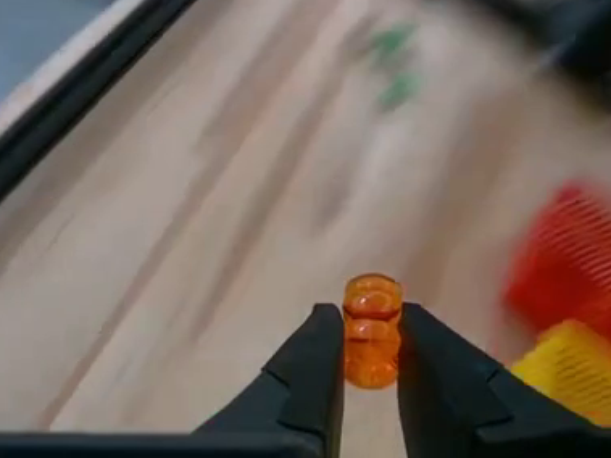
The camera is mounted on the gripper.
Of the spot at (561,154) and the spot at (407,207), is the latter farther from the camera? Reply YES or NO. NO.
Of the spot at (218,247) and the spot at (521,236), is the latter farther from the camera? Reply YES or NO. YES.
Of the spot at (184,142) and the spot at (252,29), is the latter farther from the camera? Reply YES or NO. YES.
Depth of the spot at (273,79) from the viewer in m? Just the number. 0.425
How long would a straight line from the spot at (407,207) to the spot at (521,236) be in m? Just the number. 0.108
